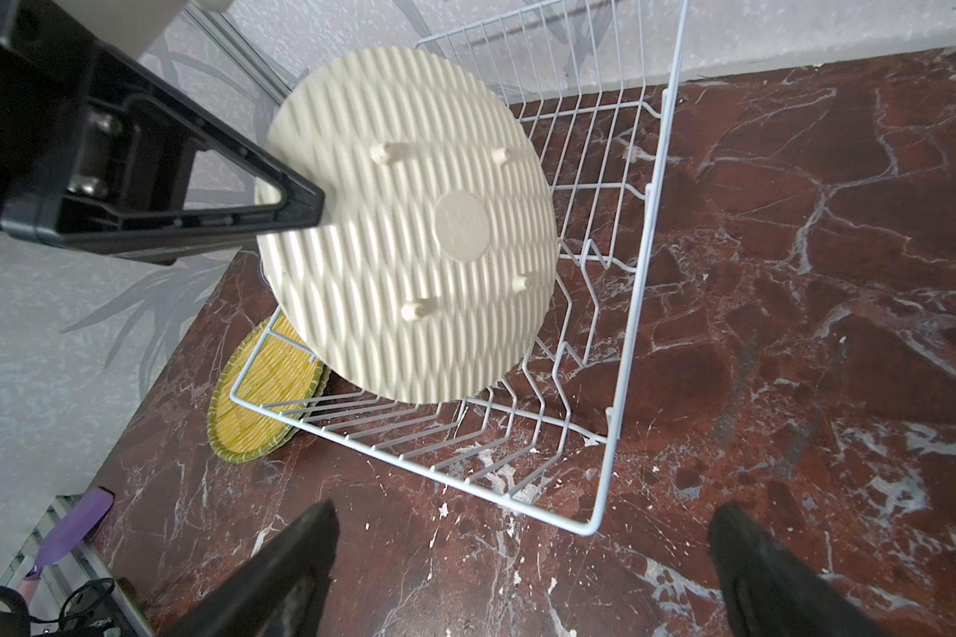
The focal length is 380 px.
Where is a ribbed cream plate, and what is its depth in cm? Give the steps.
Location: (414, 289)
Edges: (395, 399), (423, 52)
Size in pixels = sqrt((423 - 395)^2 + (399 - 52)^2) = 348 px
Physical size ≈ 17.0 cm
Depth = focal length * physical size / size in pixels = 380 * 17.0 / 348 = 18.6 cm
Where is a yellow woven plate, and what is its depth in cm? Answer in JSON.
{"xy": [287, 377], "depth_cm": 46.2}
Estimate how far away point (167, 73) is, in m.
0.620
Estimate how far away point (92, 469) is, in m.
0.605
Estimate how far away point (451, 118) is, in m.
0.198
